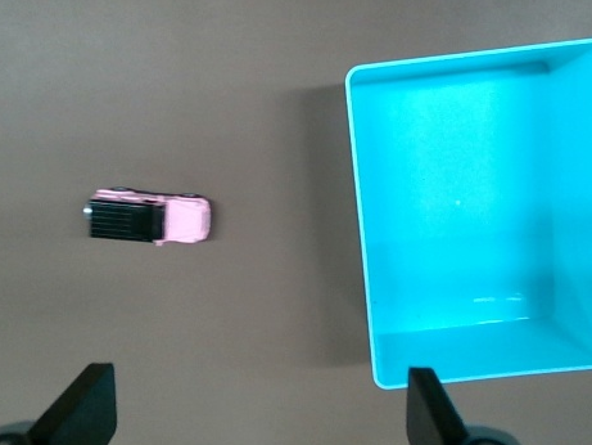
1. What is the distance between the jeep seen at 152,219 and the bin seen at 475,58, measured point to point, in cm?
36.8 cm.
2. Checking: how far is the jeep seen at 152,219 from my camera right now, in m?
0.548 m.
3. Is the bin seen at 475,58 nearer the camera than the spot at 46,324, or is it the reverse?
The bin seen at 475,58.
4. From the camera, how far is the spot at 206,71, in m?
0.535 m.
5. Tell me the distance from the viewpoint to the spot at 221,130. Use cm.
54.9 cm.
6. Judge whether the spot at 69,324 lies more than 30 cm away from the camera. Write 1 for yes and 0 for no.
1
